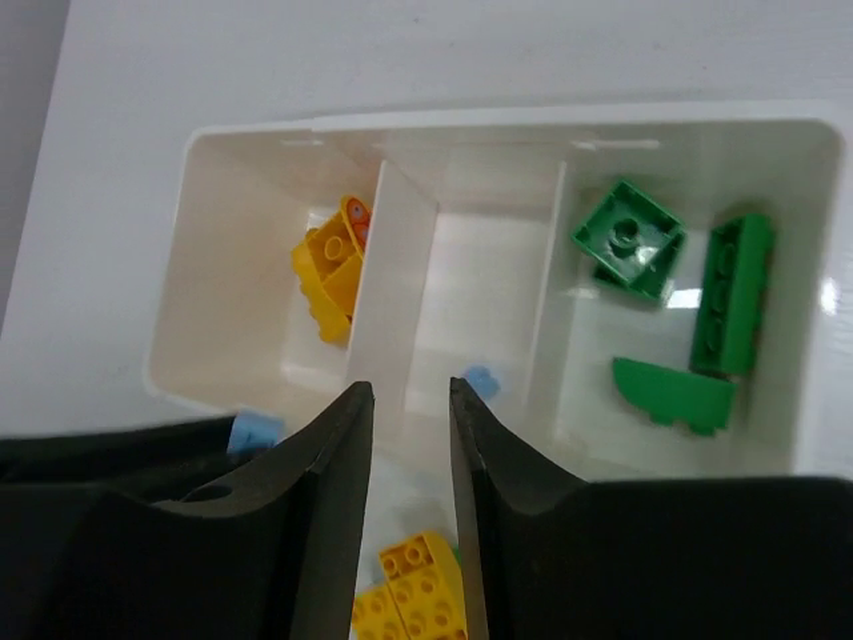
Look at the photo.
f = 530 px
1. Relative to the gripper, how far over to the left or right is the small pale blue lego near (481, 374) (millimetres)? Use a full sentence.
The lateral offset of the small pale blue lego near (481, 374) from the gripper fingertips is 32 mm to the right.
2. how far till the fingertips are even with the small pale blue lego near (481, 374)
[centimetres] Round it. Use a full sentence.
The forward distance from the fingertips along the approach axis to the small pale blue lego near (481, 374) is 7 cm.
